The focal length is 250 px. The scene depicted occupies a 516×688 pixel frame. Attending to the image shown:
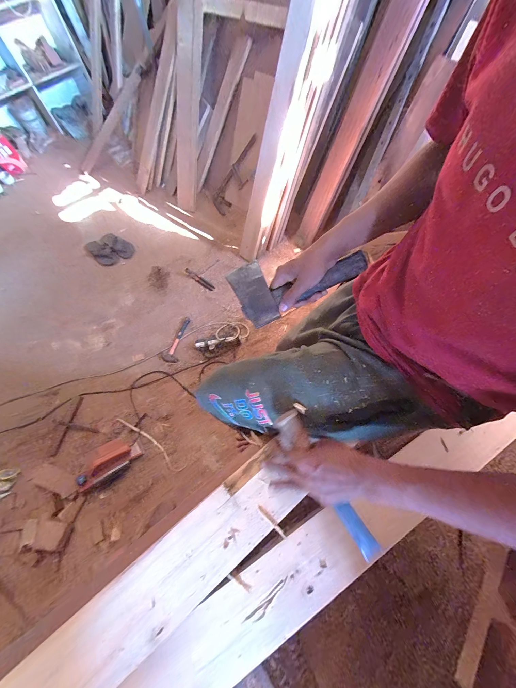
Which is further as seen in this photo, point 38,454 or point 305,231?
point 305,231

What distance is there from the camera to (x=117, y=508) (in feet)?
3.44

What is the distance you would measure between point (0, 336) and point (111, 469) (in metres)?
1.07

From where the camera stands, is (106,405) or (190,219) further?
(190,219)

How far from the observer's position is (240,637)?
0.39m

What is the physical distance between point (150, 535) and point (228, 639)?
739mm

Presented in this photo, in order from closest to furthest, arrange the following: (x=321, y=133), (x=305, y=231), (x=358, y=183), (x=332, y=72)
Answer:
(x=332, y=72) < (x=321, y=133) < (x=358, y=183) < (x=305, y=231)

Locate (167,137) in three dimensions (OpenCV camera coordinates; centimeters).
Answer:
(-63.8, -146.0, 174.8)

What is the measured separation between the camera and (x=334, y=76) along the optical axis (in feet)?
3.60

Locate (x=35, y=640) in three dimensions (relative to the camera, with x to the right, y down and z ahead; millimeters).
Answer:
(-731, 977, 812)

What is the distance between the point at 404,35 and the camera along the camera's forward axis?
39.96 inches

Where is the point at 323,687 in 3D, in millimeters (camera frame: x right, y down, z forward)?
(159, 831, 598)

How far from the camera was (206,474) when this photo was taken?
1.11 m

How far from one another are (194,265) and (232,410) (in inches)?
51.81

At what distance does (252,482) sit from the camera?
0.44m

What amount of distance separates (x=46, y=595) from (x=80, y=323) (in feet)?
4.00

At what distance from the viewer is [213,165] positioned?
182.8 centimetres

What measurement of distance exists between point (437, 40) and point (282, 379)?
1701mm

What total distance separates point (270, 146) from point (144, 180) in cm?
117.1

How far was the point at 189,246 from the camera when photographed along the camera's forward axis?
1692 millimetres

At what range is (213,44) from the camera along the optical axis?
1.38 metres

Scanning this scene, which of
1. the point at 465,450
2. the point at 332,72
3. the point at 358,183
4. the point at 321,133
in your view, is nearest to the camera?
the point at 465,450
